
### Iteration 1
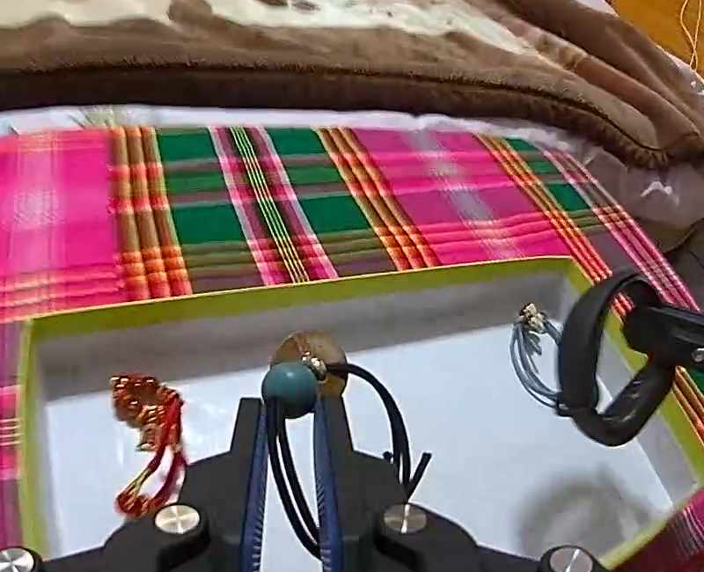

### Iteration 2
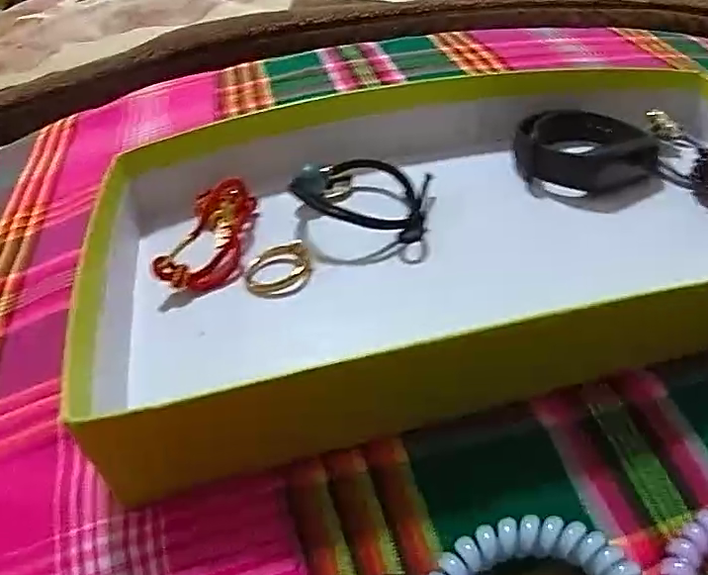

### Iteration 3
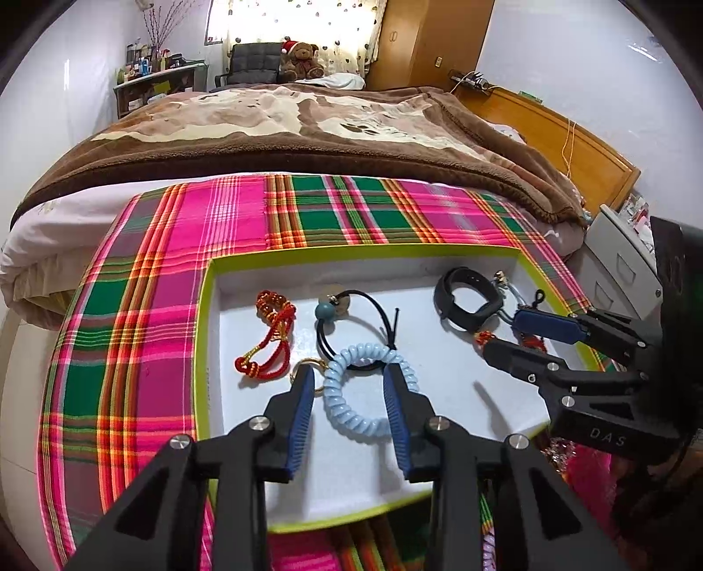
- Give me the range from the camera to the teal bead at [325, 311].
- 0.168 m
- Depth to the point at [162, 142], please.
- 0.441 m
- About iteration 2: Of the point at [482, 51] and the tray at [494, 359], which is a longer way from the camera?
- the point at [482, 51]
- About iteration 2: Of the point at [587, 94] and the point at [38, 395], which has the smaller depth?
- the point at [38, 395]
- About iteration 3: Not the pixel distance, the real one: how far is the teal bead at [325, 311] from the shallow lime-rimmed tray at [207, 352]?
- 0.075 m
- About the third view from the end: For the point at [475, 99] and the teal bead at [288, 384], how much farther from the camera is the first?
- 0.431 m
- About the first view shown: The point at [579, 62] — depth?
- 0.867 m
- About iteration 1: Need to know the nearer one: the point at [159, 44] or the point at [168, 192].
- the point at [168, 192]
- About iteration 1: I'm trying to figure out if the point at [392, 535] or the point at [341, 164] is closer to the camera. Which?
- the point at [392, 535]
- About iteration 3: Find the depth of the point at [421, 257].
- 0.202 m
